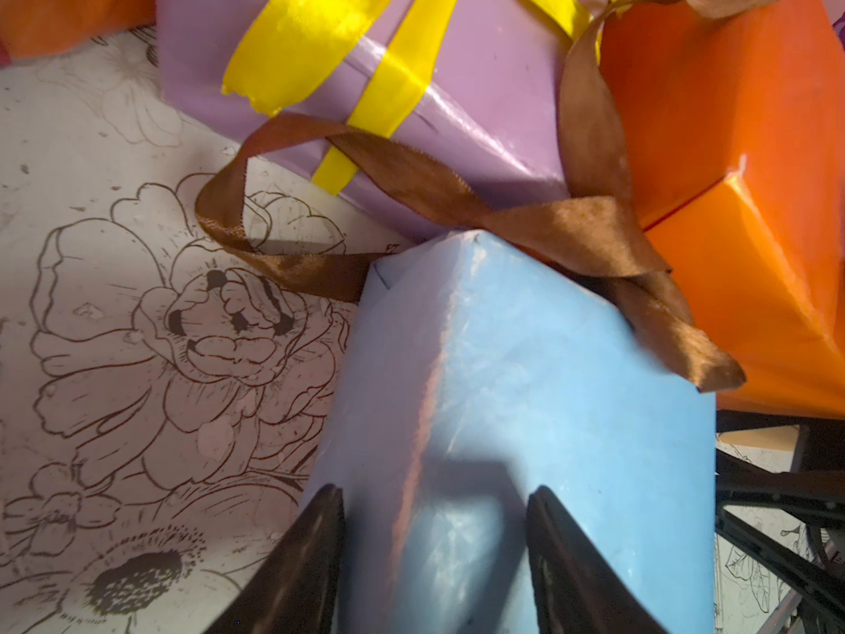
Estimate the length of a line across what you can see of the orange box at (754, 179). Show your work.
Real size ≈ 17.0 cm
Opposite edges: (717, 21), (811, 415)
Apparent size = √((811 - 717)² + (415 - 21)²) = 405 px
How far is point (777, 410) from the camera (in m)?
0.185
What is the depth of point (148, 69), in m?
0.139
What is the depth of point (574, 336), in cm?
11.8
